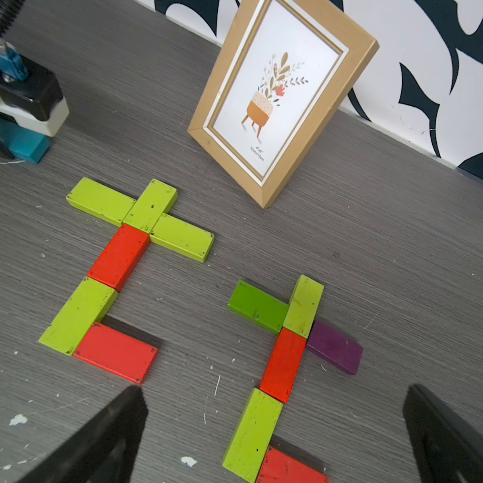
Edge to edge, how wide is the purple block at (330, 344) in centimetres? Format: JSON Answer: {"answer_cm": 3.1}
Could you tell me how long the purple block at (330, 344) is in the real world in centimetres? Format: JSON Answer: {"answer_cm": 6.0}
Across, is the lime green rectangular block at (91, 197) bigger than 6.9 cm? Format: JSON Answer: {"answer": false}
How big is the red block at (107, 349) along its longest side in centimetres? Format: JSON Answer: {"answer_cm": 6.1}
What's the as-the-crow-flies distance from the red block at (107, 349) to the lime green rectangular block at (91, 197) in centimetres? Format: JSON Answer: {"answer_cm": 15.0}
